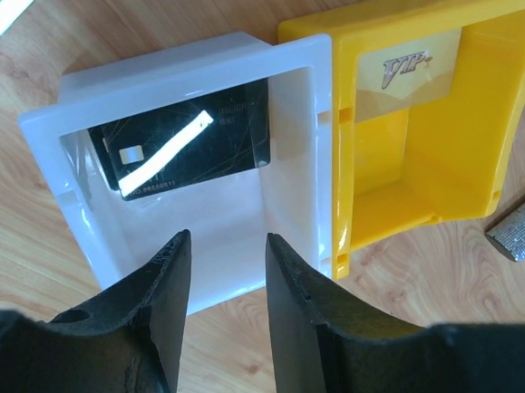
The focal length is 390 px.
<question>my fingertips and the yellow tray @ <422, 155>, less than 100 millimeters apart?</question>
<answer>No.</answer>
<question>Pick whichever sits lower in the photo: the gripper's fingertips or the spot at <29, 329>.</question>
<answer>The spot at <29, 329>.</answer>
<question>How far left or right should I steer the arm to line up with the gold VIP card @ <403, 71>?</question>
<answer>98 millimeters to the right.</answer>
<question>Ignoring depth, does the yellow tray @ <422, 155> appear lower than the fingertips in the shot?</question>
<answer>No.</answer>
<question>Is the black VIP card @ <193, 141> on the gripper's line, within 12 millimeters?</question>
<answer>No.</answer>
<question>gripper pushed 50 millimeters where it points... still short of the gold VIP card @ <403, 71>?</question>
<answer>Yes.</answer>
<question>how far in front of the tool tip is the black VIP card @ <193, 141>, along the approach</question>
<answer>69 millimeters.</answer>
